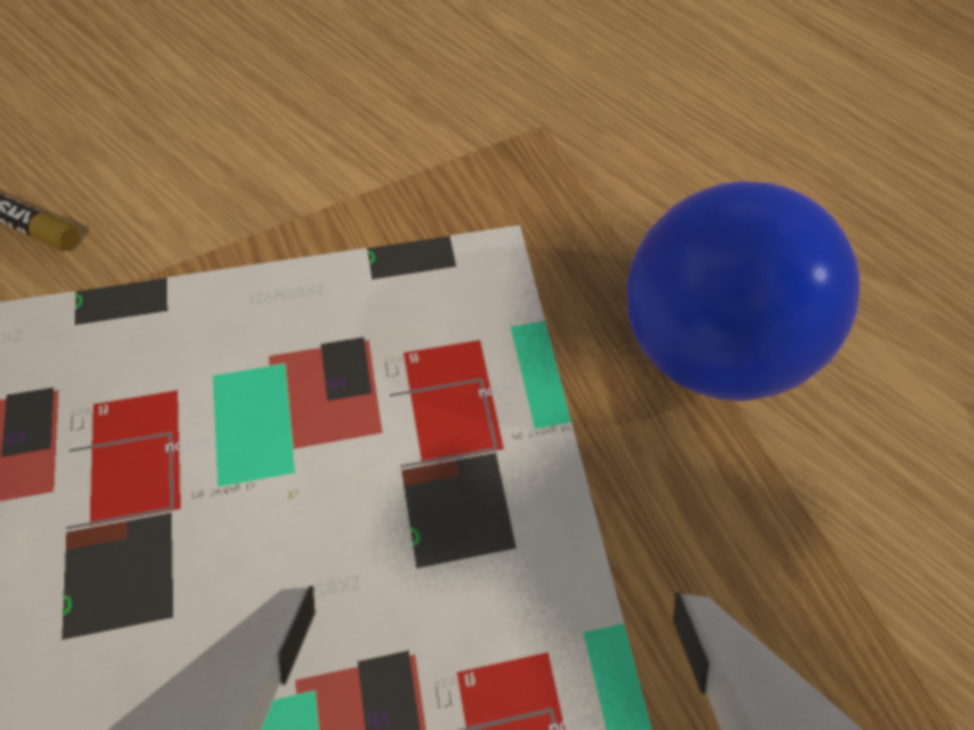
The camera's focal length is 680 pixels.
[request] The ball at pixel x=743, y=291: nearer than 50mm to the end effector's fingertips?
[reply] No.
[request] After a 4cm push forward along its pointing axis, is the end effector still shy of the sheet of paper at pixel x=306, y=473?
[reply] Yes.
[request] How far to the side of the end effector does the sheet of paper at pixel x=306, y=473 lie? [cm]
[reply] 6cm left.
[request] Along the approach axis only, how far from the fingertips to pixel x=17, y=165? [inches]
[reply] 7in.
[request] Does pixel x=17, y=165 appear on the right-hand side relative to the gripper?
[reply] No.
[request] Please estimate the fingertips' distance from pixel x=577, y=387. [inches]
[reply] 5in.
